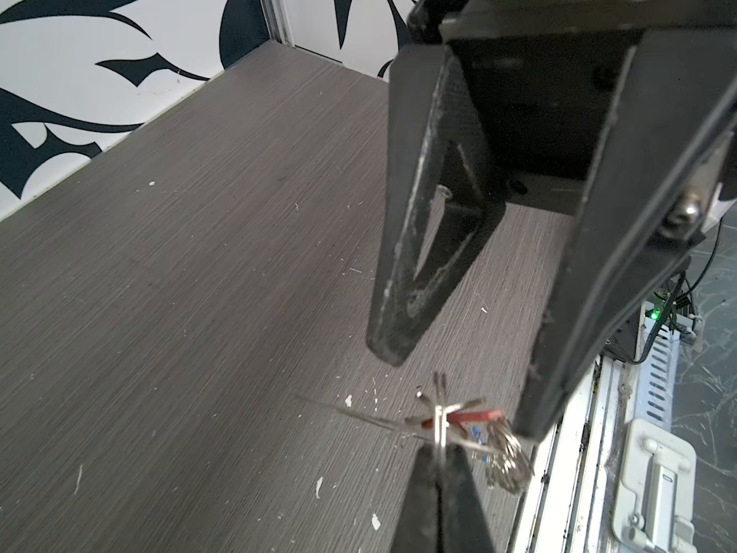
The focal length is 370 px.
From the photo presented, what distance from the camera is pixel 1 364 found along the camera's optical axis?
46.5 centimetres

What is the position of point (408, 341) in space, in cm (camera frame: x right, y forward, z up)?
(1.2, 10.4, -1.7)

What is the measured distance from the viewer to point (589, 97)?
83mm

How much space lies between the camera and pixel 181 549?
35.6cm

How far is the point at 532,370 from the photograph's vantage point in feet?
0.228

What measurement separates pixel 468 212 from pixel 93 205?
0.609m

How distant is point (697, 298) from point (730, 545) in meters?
0.257

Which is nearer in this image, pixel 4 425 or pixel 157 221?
pixel 4 425

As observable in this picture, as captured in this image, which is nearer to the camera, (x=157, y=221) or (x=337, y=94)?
(x=157, y=221)

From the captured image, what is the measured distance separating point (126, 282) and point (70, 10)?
14.34 inches

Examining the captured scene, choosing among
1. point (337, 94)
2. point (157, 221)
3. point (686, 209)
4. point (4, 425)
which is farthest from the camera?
point (337, 94)

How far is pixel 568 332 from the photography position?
0.066 meters

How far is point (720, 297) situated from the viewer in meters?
0.407

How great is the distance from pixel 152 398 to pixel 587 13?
472mm

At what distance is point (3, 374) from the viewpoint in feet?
1.506

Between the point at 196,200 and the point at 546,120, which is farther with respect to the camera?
the point at 196,200

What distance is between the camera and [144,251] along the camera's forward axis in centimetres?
53.0

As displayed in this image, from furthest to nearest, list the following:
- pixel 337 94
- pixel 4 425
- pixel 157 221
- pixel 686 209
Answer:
pixel 337 94 > pixel 157 221 > pixel 4 425 > pixel 686 209

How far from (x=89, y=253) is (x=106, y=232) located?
3.2cm

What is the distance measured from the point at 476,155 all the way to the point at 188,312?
0.441 metres

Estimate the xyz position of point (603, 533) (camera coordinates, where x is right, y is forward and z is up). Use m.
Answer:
(0.214, 0.310, -0.219)

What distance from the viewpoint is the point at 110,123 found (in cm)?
65.8

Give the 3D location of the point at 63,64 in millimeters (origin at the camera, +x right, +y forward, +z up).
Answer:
(-412, 585, 276)
